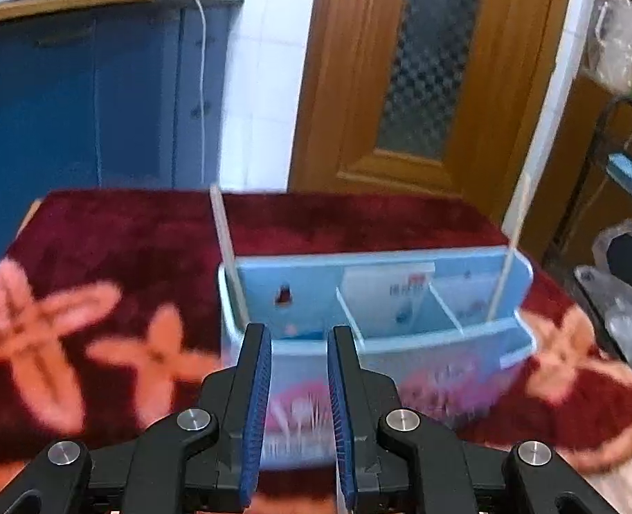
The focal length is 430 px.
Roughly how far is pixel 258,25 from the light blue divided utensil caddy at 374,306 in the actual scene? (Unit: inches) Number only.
55.2
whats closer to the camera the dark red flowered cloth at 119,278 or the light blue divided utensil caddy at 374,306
light blue divided utensil caddy
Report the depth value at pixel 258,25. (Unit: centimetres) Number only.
134.6
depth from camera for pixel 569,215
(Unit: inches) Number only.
25.0
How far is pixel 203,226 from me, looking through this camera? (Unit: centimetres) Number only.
41.6
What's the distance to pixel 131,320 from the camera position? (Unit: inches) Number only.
11.7
